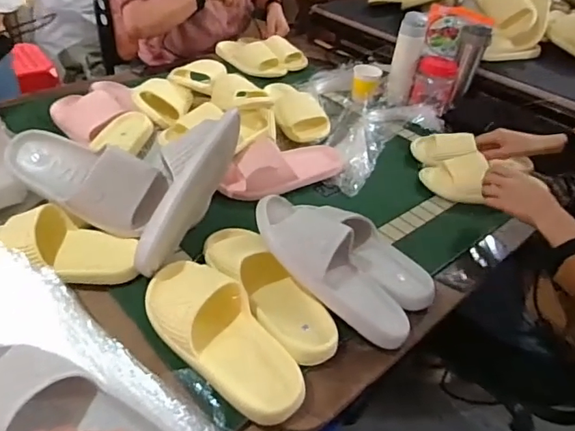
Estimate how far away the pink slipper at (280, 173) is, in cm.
96.7
